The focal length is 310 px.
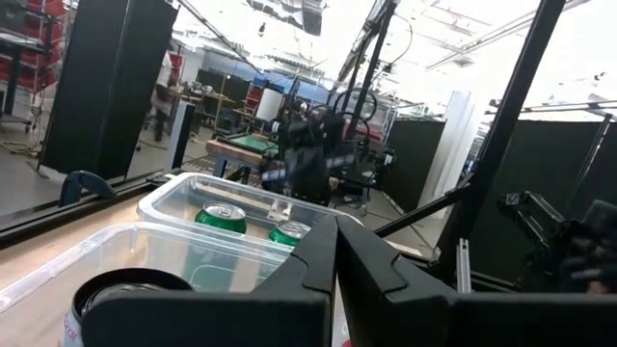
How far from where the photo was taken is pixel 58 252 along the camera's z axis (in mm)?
414

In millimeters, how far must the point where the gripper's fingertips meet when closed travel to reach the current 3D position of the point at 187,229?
198

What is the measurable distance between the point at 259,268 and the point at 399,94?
18.723 feet

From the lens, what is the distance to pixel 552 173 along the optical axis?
95.48 inches

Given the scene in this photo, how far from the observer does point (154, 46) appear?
2985mm

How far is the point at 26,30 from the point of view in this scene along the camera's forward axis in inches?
137.30

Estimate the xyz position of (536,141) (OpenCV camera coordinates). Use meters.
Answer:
(1.964, -0.305, 2.686)

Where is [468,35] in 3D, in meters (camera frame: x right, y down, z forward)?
(2.237, -2.005, 4.395)

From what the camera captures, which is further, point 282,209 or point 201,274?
point 282,209

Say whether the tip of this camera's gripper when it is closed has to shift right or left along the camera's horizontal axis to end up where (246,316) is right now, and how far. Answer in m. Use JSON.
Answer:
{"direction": "left", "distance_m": 0.017}

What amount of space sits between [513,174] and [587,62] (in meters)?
2.37

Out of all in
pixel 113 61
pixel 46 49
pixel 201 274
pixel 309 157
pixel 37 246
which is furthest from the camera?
pixel 46 49

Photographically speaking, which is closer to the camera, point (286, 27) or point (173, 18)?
point (173, 18)

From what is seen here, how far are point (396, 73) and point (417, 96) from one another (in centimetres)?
55.1

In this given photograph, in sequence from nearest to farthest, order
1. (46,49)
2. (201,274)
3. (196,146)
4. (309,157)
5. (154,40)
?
(201,274), (309,157), (154,40), (46,49), (196,146)

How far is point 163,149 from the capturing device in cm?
474.4

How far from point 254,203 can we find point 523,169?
2964mm

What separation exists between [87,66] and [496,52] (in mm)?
5069

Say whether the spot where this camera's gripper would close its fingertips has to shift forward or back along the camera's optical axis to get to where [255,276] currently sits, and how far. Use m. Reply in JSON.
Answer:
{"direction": "forward", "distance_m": 0.156}

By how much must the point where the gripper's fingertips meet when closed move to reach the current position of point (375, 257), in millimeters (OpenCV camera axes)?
(5, 0, -37)

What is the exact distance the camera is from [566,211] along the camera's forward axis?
2230mm

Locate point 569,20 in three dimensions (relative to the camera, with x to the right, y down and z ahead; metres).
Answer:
(2.749, -1.653, 3.284)

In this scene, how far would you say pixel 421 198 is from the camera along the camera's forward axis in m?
5.17

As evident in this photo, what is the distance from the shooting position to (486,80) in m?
4.66

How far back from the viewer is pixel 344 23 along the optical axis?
497.2 cm

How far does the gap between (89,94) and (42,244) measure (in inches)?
112.51

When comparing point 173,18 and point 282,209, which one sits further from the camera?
point 173,18
